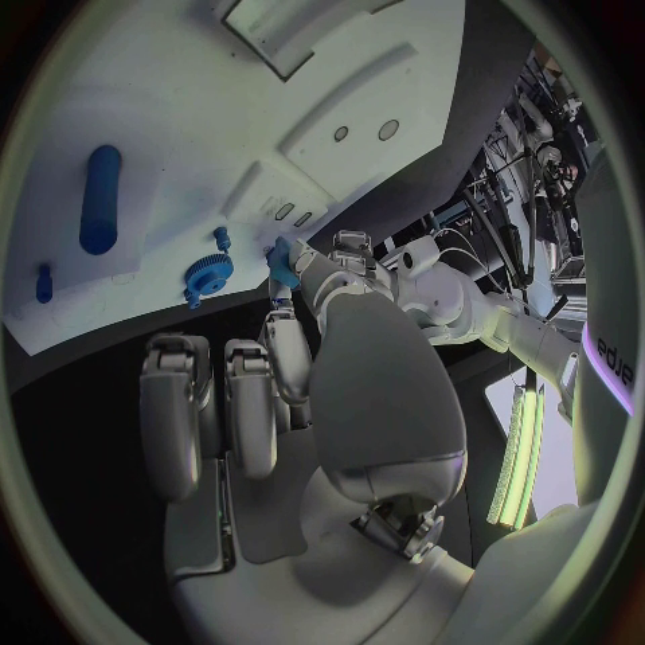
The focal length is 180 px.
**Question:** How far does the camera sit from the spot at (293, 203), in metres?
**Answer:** 0.167 metres

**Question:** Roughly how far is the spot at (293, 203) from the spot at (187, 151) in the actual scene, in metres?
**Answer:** 0.110 metres

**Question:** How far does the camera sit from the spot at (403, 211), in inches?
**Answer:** 15.4 inches

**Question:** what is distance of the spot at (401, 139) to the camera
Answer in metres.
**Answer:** 0.134 metres

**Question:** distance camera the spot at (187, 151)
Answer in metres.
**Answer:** 0.070 metres

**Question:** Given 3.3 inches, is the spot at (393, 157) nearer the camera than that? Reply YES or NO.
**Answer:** NO

